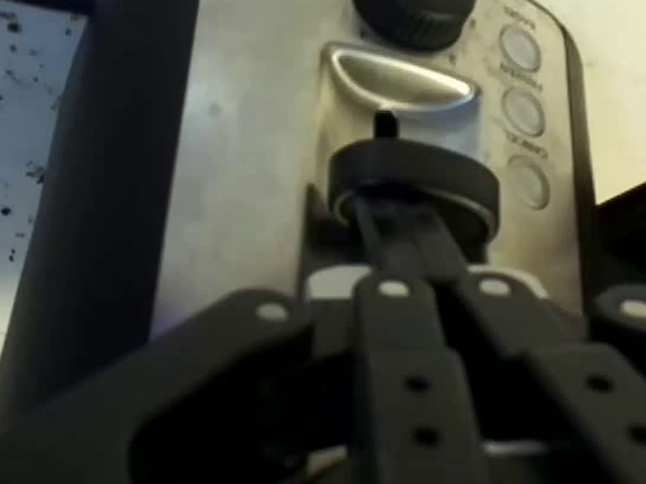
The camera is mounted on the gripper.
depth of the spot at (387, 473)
8.5 cm
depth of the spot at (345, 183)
18.1 cm
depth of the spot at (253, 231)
18.5 cm
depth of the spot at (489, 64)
23.2 cm
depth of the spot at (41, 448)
9.3 cm
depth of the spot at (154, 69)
20.1 cm
